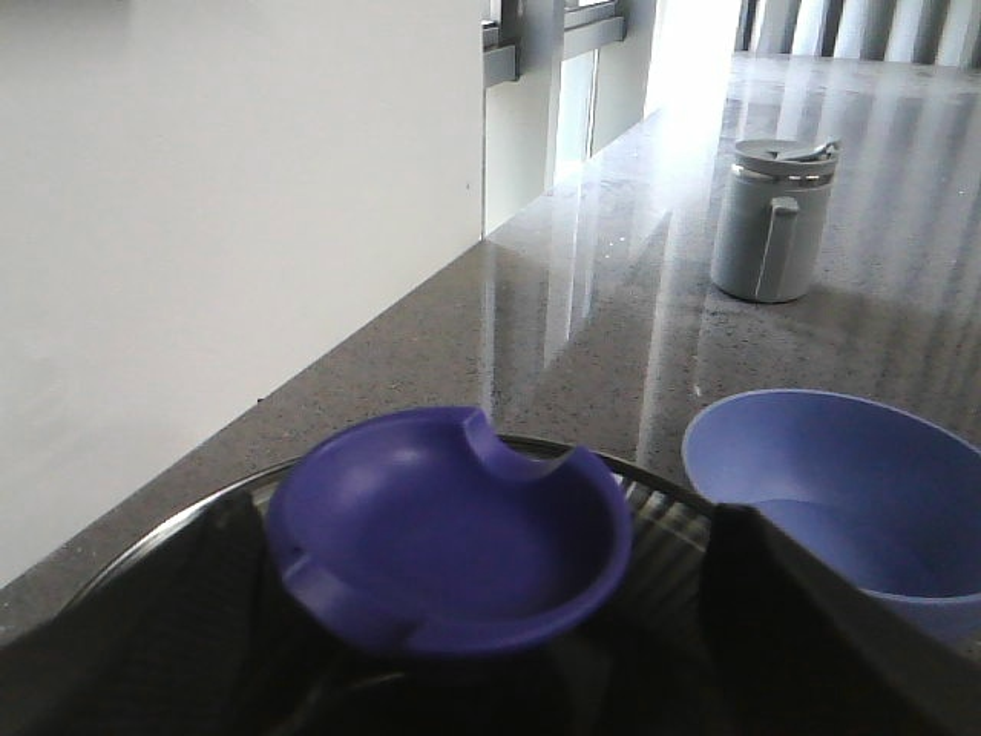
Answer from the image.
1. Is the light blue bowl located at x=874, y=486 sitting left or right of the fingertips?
right
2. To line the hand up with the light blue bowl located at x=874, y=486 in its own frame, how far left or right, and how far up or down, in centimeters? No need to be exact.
20 cm right / 14 cm down
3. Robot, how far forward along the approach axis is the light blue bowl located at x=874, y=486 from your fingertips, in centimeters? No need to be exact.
around 24 cm
